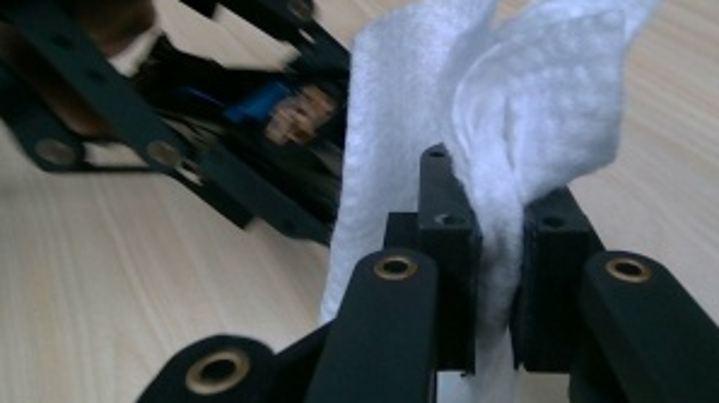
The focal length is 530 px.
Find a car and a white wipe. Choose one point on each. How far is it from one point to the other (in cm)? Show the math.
Car: pixel (281, 112), depth ≈ 13.5 cm
White wipe: pixel (522, 97), depth ≈ 8.9 cm
Difference in the image plane ≈ 5.4 cm
Depth difference = 13.5 - 8.9 = 4.6 cm
Distance = √(difference in the image plane² + depth difference²) = √(5.4² + 4.6²) = 7.1 cm
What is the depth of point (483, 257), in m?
0.083
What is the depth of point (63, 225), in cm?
25.6
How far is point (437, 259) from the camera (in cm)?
7.5
